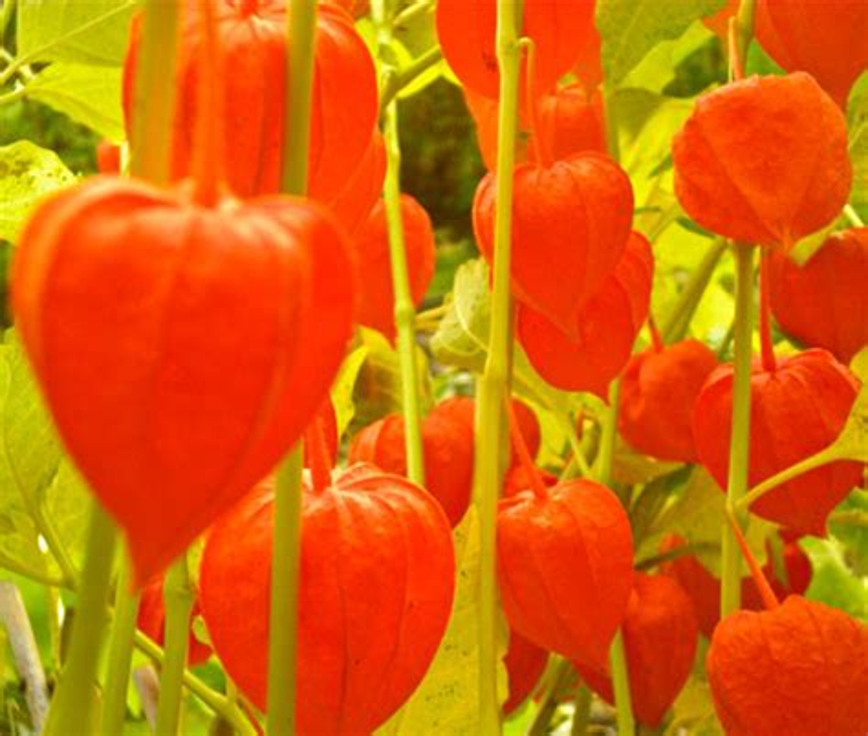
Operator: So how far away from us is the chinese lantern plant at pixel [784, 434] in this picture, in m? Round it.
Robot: 0.67
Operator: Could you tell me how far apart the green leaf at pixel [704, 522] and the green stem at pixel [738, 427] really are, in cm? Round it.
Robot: 13
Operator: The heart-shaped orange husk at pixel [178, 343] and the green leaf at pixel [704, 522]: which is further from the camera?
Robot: green leaf
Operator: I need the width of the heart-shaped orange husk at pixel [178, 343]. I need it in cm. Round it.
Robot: 5
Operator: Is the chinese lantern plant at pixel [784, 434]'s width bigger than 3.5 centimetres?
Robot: yes
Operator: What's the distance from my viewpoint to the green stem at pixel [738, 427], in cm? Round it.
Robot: 64
